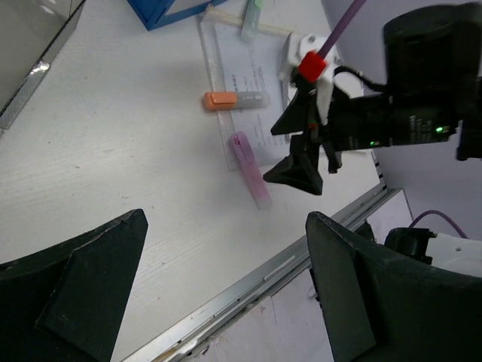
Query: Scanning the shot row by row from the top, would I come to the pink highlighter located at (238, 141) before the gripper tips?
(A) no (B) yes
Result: B
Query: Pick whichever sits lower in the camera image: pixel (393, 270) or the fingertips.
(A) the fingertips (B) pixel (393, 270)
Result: B
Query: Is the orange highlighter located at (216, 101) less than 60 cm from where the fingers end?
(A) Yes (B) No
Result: A
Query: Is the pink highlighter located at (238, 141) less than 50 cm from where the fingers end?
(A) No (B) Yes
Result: B
